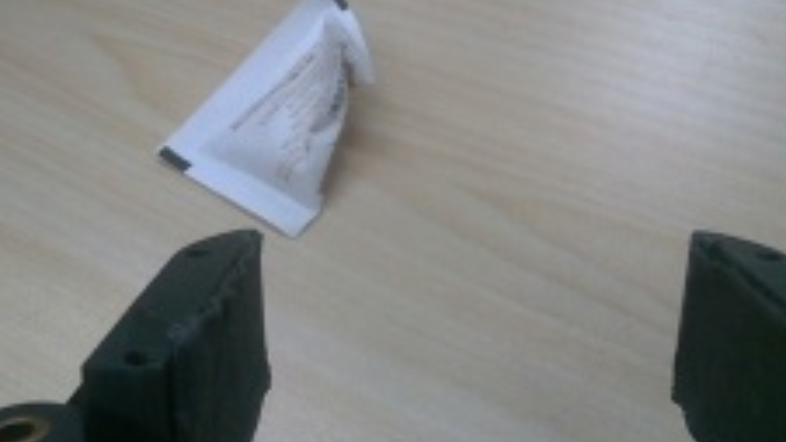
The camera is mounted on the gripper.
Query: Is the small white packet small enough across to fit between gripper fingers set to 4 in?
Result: Yes.
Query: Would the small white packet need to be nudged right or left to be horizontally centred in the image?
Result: Right.
